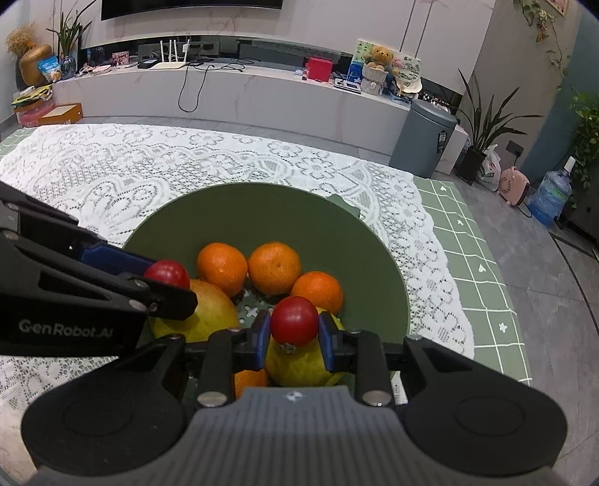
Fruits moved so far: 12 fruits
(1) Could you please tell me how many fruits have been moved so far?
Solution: So far, 12 fruits have been moved.
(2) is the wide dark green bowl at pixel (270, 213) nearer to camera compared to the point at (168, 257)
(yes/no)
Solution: No
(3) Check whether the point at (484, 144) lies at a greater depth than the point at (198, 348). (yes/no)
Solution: Yes
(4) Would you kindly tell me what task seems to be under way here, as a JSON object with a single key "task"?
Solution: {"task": "picking up small round red fruits at a bowl or placing them into it"}
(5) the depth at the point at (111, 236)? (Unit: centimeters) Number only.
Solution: 26.5
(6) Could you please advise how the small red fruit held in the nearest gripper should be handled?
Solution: Please hold it with a light, steady grip so that it is neither squashed nor dropped.
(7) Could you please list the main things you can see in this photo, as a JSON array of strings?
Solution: ["green bowl", "oranges", "yellow fruits", "small round red fruits", "black grippers", "white lace tablecloth", "green cloth with white grid lines", "trash bin", "potted plants", "large water bottle", "teddy bear", "white router with antennas"]
